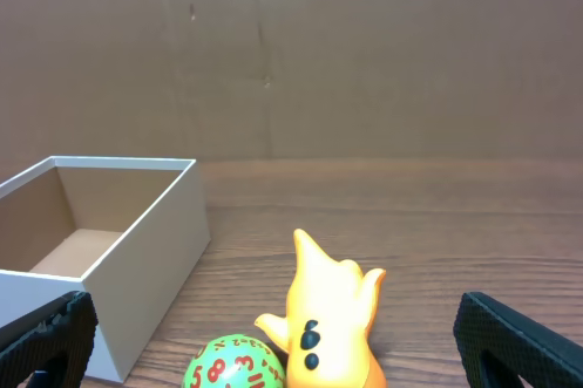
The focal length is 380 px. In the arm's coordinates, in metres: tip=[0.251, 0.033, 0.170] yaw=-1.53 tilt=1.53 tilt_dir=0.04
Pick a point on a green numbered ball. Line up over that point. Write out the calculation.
Green numbered ball: pixel (236, 363)
Where the gripper would land: below the picture
Offset right in the picture: about -0.029 m
Offset up in the picture: about 0.077 m
Picture right, in the arm's axes = (cos(yaw), sin(yaw)) = (cos(-1.53), sin(-1.53)) = (0.041, -0.999)
Picture up, in the arm's axes = (-sin(yaw), cos(yaw)) = (0.999, 0.041)
Move = offset right * picture right + offset up * picture up = -0.029 * (0.041, -0.999) + 0.077 * (0.999, 0.041) = (0.076, 0.032) m
Target = tip + move = (0.251, 0.033) + (0.076, 0.032) = (0.327, 0.065) m
Distance to move = sqrt(0.076^2 + 0.032^2) = 0.082 m
Already lined up (within 0.02 m)? 0.082 >= 0.02, so no
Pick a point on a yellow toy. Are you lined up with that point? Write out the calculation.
Yellow toy: pixel (331, 315)
Where the gripper would land: below the picture
Offset right in the picture: about 0.031 m
Offset up in the picture: about 0.114 m
Picture right, in the arm's axes = (cos(yaw), sin(yaw)) = (cos(-1.53), sin(-1.53)) = (0.041, -0.999)
Picture up, in the arm's axes = (-sin(yaw), cos(yaw)) = (0.999, 0.041)
Move = offset right * picture right + offset up * picture up = 0.031 * (0.041, -0.999) + 0.114 * (0.999, 0.041) = (0.115, -0.026) m
Target = tip + move = (0.251, 0.033) + (0.115, -0.026) = (0.366, 0.007) m
Distance to move = sqrt(0.115^2 + (-0.026)^2) = 0.118 m
Lined up (within 0.02 m)? 0.118 >= 0.02, so no
